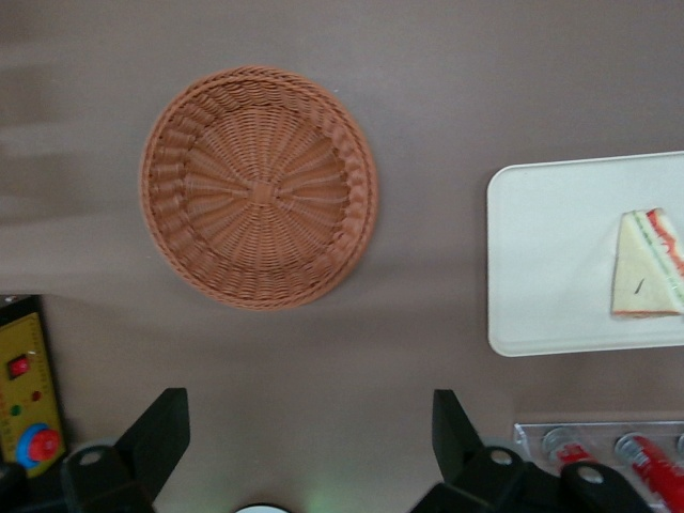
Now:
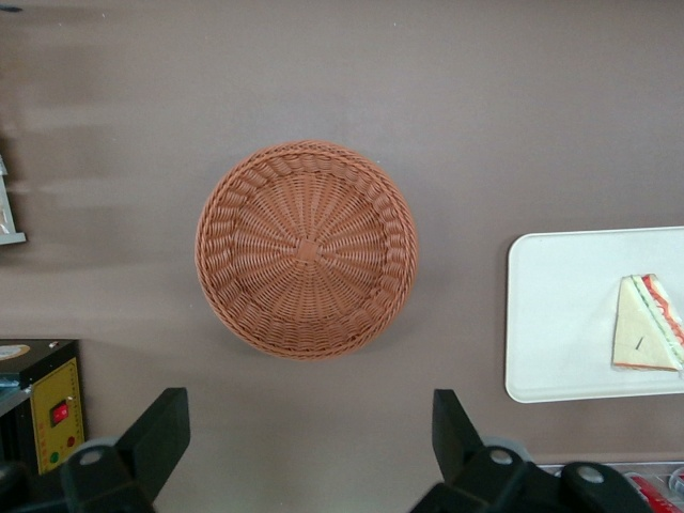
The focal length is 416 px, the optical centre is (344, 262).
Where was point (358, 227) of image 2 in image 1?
[315, 164]
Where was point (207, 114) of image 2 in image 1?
[148, 47]
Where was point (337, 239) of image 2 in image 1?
[292, 179]
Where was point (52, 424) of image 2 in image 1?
[11, 377]
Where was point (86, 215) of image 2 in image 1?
[34, 164]
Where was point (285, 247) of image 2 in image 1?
[238, 189]
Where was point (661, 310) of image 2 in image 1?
[666, 248]
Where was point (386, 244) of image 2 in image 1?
[347, 182]
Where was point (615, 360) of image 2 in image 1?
[614, 309]
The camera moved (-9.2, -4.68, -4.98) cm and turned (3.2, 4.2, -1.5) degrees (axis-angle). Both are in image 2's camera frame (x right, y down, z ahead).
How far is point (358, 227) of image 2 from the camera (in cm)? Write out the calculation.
Match in image 1: (315, 164)
Lens distortion: small
With the camera's turn undone = (315, 164) rotated by (-3.2, -4.2, 1.5) degrees = (287, 186)
Parallax in x = 287 - 358 = -71 px
Pixels from centre = 287 - 344 = -57 px
Depth = (focal length · move right - pixels from centre · move ahead) / parallax = (416 · (-9.2) - (-57) · (-4.98)) / (-71) = (-3827.2 - 283.86) / (-71) = -4111.06 / (-71) = 57.9 cm
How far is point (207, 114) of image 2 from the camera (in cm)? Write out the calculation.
Match in image 1: (148, 47)
Lens distortion: small
With the camera's turn undone = (148, 47) rotated by (-3.2, -4.2, 1.5) degrees = (121, 63)
Parallax in x = 121 - 207 = -86 px
Pixels from centre = 121 - 344 = -223 px
Depth = (focal length · move right - pixels from centre · move ahead) / parallax = (416 · (-9.2) - (-223) · (-4.98)) / (-86) = (-3827.2 - 1110.54) / (-86) = -4937.74 / (-86) = 57.4 cm
